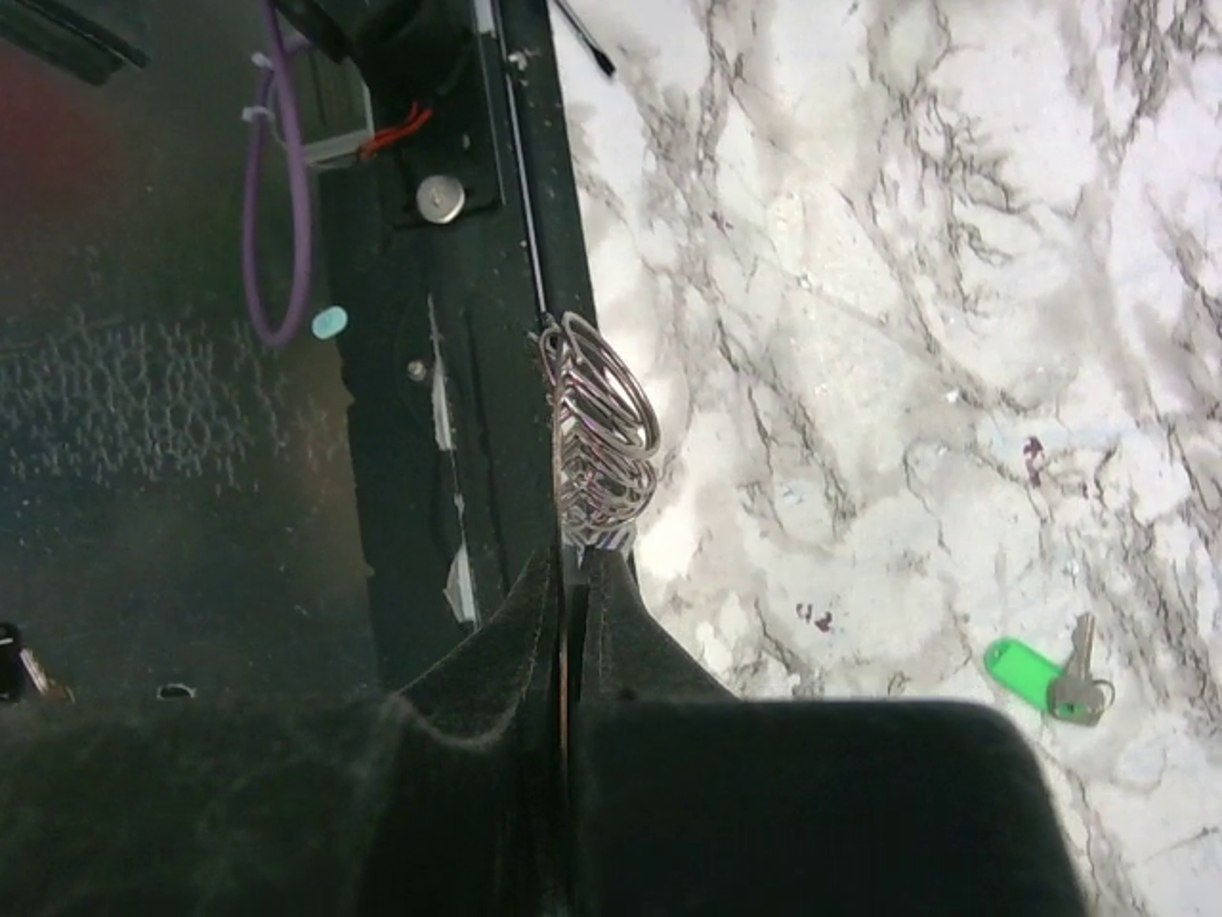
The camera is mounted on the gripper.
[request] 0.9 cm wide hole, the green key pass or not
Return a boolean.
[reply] false
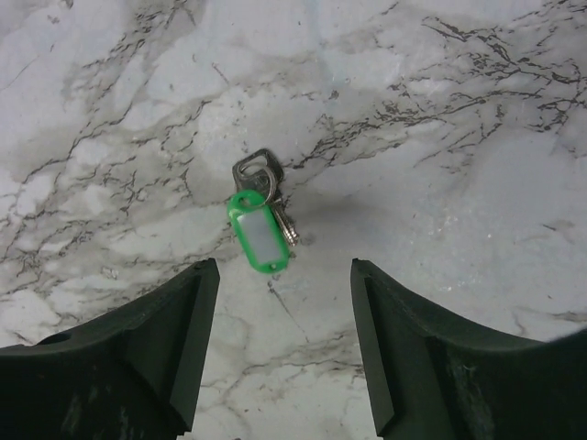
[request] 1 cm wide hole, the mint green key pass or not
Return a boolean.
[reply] false
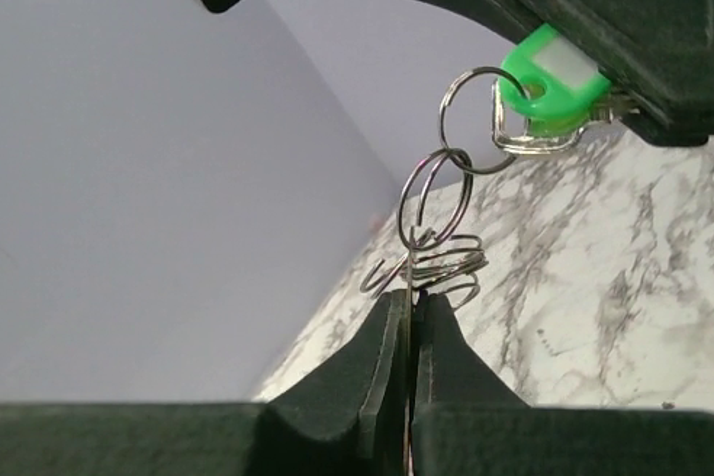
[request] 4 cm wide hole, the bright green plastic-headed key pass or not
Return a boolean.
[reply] true
